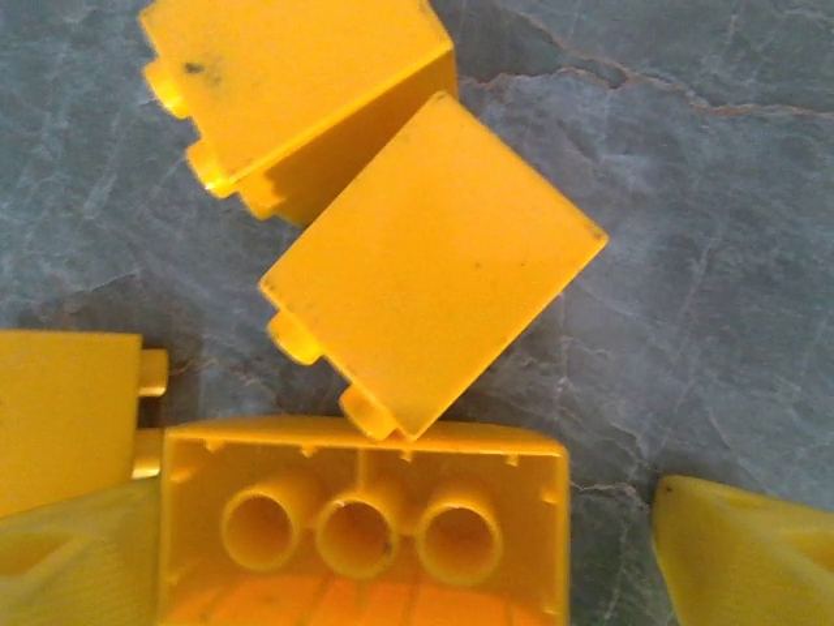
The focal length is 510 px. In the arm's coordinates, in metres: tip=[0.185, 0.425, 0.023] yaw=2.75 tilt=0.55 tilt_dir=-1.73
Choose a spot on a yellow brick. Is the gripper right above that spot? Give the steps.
Yellow brick: at (365, 522)
Where the gripper would land: (424, 500)
Error right in the picture ~ -0.009 m
Error up in the picture ~ -0.002 m
Picture right, in the arm's axes = (cos(yaw), sin(yaw)) = (cos(2.75), sin(2.75)) = (-0.924, 0.382)
Picture up, in the arm's axes = (-sin(yaw), cos(yaw)) = (-0.382, -0.924)
Move = error right * picture right + error up * picture up = -0.009 * (-0.924, 0.382) + (-0.002) * (-0.382, -0.924) = (0.009, -0.002) m
New position = tip + move = (0.185, 0.425) + (0.009, -0.002) = (0.194, 0.423) m
Distance to move = sqrt(0.009**2 + (-0.002)**2) = 0.009 m
Lined up (within 0.02 m)? 0.009 < 0.02, so yes
